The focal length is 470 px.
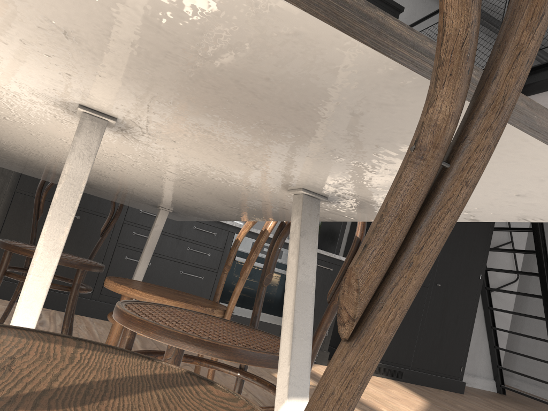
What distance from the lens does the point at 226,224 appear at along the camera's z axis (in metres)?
3.78

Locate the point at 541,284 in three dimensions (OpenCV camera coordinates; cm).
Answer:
(281, 79, 499)

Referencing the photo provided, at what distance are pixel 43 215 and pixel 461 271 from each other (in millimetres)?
3857

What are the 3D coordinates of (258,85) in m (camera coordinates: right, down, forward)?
(-0.01, -0.11, 0.43)

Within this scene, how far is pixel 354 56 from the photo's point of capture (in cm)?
34

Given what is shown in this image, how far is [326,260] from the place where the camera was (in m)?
4.16

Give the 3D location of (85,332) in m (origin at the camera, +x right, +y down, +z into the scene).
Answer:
(-1.12, 0.73, 2.82)

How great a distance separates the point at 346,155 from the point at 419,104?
7.6 inches

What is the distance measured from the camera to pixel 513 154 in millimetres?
430

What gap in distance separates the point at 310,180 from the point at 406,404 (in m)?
3.11

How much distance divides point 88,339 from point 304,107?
102 inches

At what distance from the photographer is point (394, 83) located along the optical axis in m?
0.36

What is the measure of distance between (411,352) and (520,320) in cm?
396

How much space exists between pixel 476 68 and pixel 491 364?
6.33 m

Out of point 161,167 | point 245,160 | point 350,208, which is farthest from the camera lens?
point 161,167

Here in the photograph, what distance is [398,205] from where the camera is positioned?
264mm

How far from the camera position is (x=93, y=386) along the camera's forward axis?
43 centimetres

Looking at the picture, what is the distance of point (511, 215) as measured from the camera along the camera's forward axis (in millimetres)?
630

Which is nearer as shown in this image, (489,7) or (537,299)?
(489,7)

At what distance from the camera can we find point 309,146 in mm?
572

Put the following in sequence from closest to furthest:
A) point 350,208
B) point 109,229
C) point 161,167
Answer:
point 350,208, point 161,167, point 109,229

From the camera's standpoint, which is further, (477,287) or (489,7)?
(489,7)
